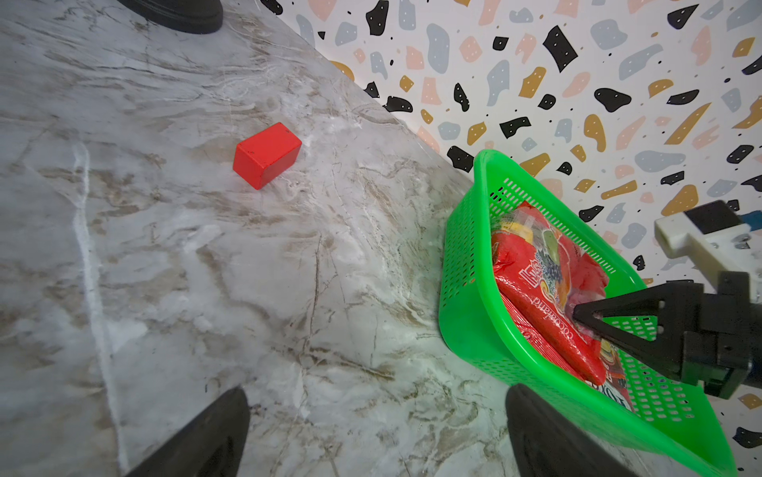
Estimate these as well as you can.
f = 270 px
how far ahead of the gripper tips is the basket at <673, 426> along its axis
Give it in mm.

128 mm

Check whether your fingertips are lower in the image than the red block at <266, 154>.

yes

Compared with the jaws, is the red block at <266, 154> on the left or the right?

left

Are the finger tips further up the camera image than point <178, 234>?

no

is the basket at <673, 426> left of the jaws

no

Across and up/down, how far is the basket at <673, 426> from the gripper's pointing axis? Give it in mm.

347 mm to the right, 225 mm down

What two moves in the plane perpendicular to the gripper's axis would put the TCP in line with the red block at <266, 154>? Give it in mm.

94 mm to the left, 51 mm up

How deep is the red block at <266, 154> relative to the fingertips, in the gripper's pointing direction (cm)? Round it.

18 cm

